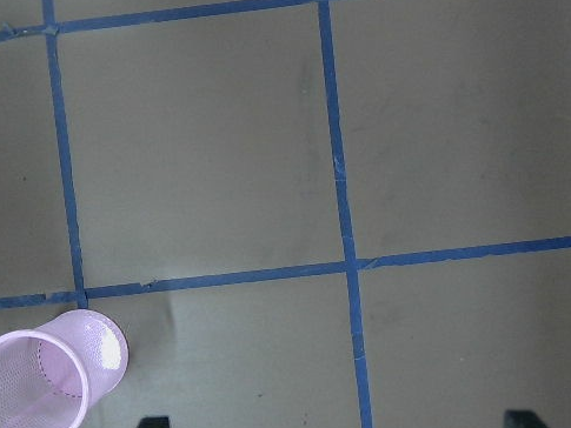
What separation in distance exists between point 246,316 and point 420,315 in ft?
0.52

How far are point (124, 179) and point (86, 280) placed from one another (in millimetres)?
99

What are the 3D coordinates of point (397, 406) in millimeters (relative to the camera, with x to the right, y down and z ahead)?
(102, 175, 493)

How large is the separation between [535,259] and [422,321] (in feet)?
0.38

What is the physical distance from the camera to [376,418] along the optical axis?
494mm

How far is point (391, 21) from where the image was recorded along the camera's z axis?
483mm

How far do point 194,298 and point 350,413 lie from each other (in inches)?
6.94

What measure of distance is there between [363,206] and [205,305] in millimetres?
168

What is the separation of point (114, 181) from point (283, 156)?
153 millimetres

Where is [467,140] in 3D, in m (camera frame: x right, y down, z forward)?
(0.161, -0.065, 0.484)

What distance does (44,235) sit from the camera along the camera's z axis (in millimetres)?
500

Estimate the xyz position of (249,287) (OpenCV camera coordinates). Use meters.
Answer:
(-0.033, 0.067, 0.494)

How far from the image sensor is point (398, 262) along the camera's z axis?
48.9 cm

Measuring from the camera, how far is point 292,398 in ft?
1.63

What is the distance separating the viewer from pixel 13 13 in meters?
0.49

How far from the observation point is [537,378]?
48.7cm

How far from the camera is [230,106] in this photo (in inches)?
19.31

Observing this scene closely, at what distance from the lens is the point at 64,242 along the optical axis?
49.9 centimetres
